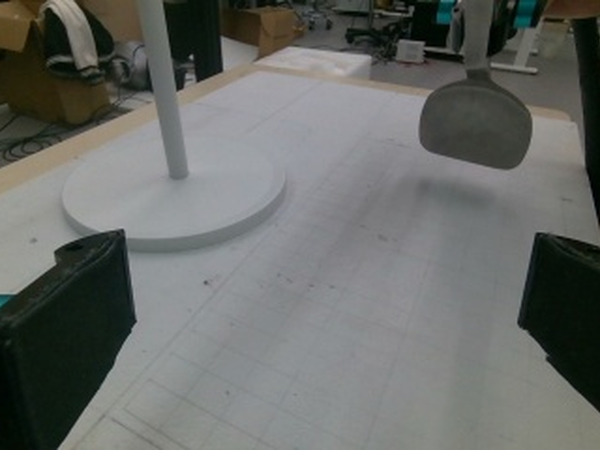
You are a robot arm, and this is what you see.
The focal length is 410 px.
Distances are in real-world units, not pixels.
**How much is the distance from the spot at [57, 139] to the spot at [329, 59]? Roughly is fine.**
1644 mm

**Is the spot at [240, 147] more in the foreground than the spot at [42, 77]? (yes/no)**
Yes

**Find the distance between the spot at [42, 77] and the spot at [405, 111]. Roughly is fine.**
2044 mm

